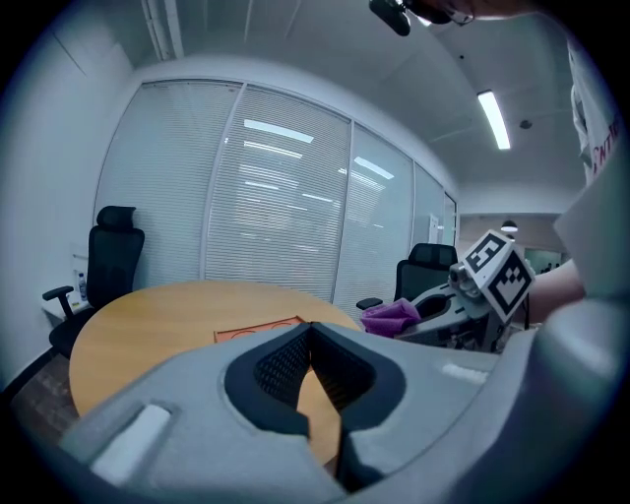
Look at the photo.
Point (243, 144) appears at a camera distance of 96.5 cm.
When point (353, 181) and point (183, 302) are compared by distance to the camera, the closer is point (183, 302).
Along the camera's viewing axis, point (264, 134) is 101.6 cm out.
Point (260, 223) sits 109.1 cm from the camera.
